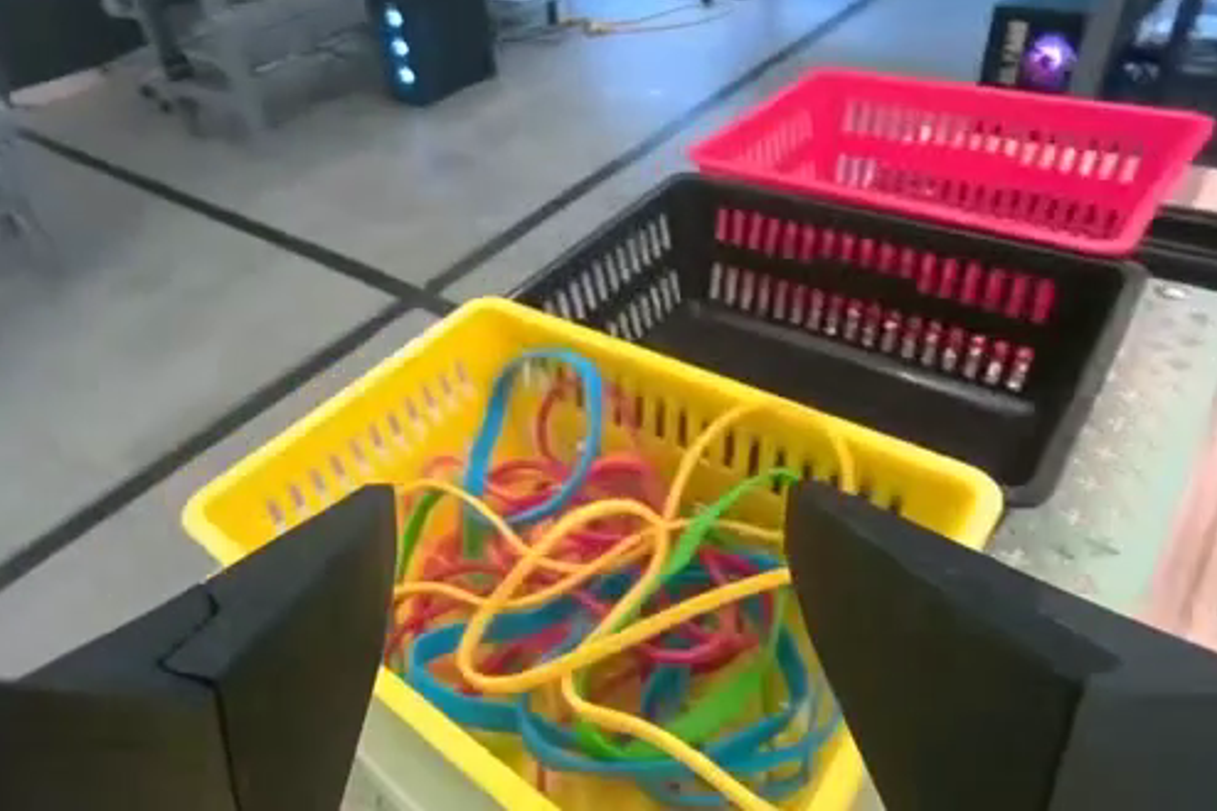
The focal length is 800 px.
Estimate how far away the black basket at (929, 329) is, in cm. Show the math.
True size ≈ 15.7 cm
Edge pixels: (638, 204), (1096, 394)
Size in pixels = √((1096 - 638)² + (394 - 204)²) = 496 px
Depth = focal length · true size / size in pixels = 800 · 15.7 / 496 = 25.3 cm
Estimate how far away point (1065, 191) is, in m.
0.314
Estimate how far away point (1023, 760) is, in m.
0.064
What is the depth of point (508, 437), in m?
0.252
